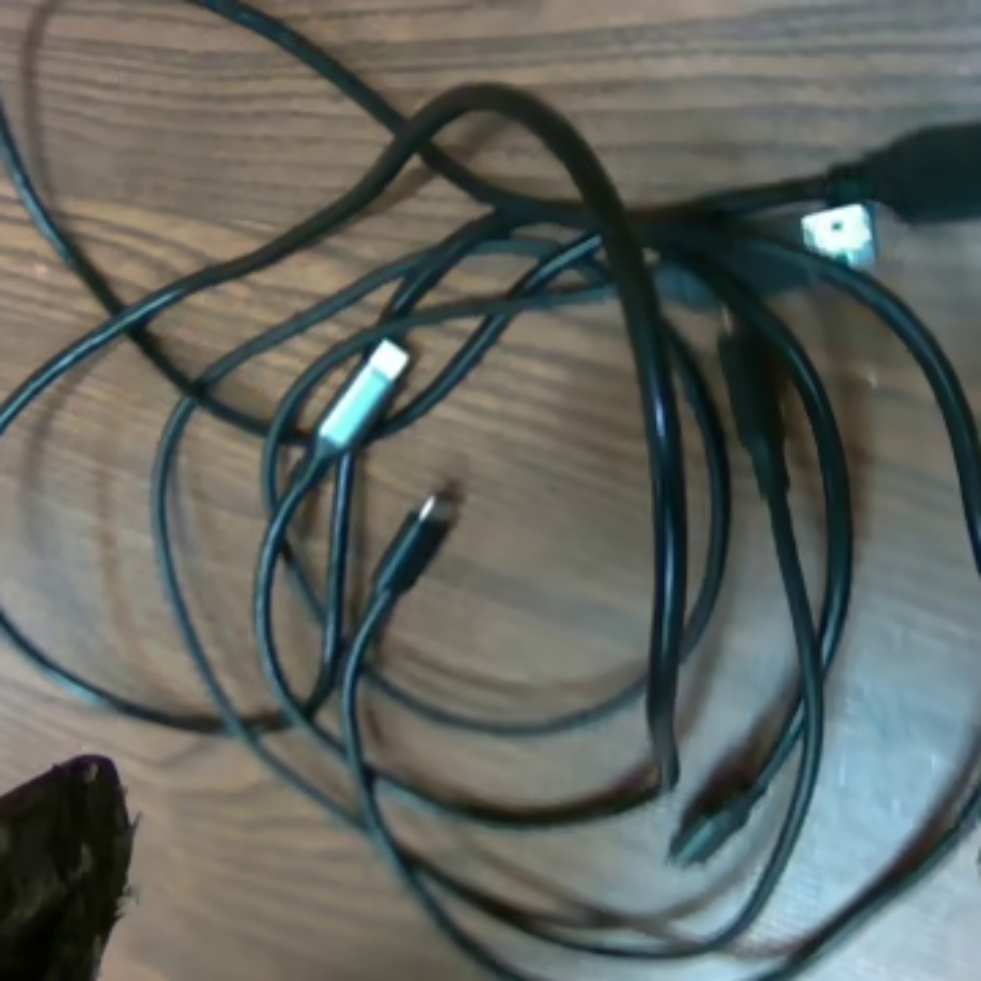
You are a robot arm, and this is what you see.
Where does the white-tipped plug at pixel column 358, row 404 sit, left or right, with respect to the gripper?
left
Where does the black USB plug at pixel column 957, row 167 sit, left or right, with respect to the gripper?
right
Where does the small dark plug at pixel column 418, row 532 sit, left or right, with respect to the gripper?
left
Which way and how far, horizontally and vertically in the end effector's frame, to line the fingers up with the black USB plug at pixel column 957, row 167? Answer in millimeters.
73 mm right, 54 mm up
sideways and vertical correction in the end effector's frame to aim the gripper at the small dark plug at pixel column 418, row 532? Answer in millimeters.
37 mm left, 38 mm down
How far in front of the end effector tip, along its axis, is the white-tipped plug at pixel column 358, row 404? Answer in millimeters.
136 mm
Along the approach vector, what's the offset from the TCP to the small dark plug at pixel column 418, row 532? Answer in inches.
5.1 in
